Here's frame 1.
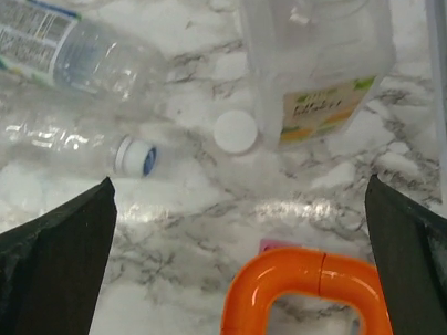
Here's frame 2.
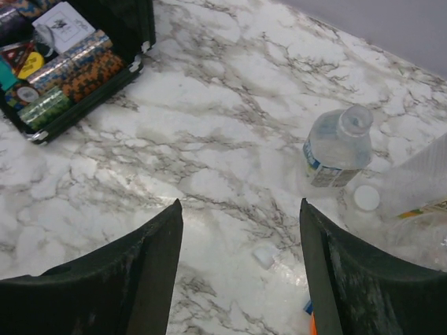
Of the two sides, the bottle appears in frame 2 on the right.
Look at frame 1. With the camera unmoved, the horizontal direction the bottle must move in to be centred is left.
